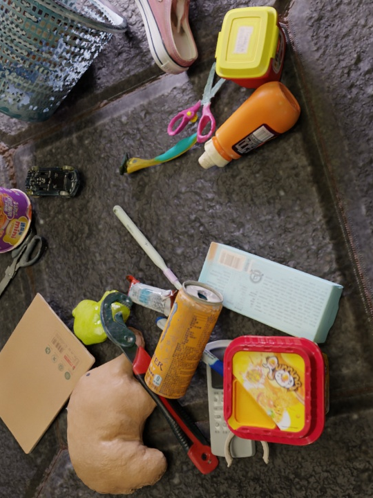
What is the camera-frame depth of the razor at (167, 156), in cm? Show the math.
Opposite edges: (119, 167), (196, 142)
Real size across the line of sight ~ 11.6 cm
Apparent size = sqrt((196 - 119)**2 + (167 - 142)**2) = 81 px
Focal length ~ 630 px
Depth = focal length * real size / apparent size = 630 * 11.6 / 81 = 90.2 cm
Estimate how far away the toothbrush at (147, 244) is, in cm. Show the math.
Opposite edges: (114, 205), (181, 288)
Real size across the line of sight ~ 15.3 cm
Apparent size = sqrt((181 - 114)**2 + (288 - 205)**2) = 107 px
Depth = focal length * real size / apparent size = 630 * 15.3 / 107 = 90.1 cm
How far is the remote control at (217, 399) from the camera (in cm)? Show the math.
Opposite edges: (217, 340), (236, 458)
Real size across the line of sight ~ 15.6 cm
Apparent size = sqrt((236 - 217)**2 + (458 - 340)**2) = 120 px
Depth = focal length * real size / apparent size = 630 * 15.6 / 120 = 81.9 cm
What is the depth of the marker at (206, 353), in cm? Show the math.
Opposite edges: (156, 317), (223, 370)
Real size across the line of sight ~ 11.3 cm
Apparent size = sqrt((223 - 156)**2 + (370 - 317)**2) = 85 px
Depth = focal length * real size / apparent size = 630 * 11.3 / 85 = 83.8 cm
